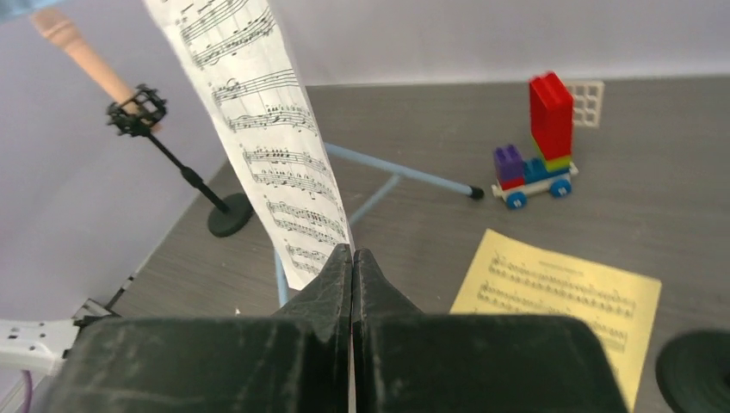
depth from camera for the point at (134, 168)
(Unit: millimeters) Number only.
841
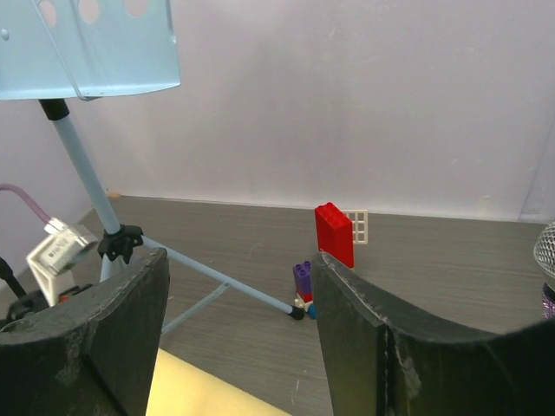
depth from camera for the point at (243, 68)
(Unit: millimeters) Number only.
787
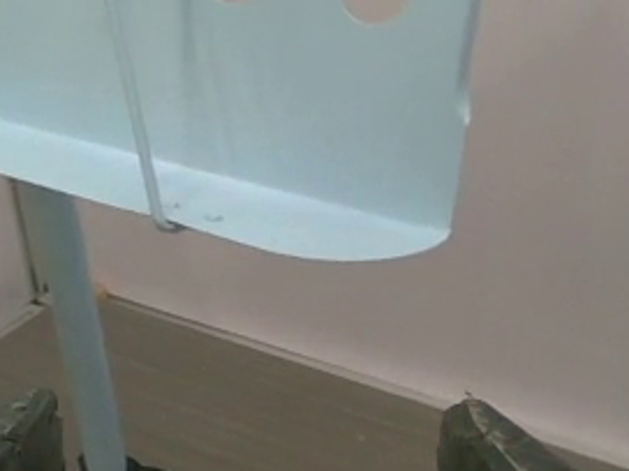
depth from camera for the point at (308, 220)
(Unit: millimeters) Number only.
259
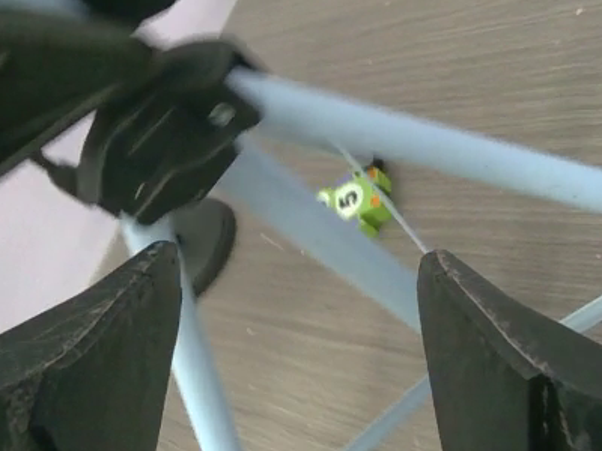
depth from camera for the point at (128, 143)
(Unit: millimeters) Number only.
173
